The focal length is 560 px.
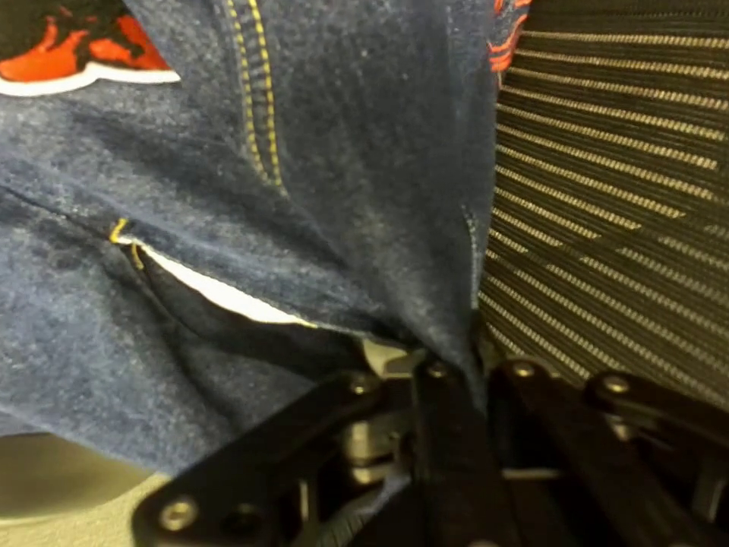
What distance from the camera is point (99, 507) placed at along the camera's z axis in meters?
0.369

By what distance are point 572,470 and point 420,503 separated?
0.082 feet

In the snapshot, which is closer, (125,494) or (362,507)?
(362,507)

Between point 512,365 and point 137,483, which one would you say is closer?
point 512,365

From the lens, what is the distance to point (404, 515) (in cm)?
8.8

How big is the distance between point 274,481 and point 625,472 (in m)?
0.056

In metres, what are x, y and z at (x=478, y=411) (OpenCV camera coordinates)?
(0.021, 0.026, 0.106)

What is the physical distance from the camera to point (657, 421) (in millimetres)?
111

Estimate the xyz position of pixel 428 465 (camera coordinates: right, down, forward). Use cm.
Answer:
(1.0, 3.1, 9.0)

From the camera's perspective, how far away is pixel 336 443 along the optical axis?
0.358 ft

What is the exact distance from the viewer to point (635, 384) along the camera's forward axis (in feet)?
0.398

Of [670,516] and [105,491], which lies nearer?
[670,516]

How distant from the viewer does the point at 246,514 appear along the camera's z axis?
0.086 meters

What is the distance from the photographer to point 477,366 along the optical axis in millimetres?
140

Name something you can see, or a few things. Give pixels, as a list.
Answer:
- jacket (348, 114)

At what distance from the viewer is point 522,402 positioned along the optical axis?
0.378ft

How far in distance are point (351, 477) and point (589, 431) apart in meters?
0.052
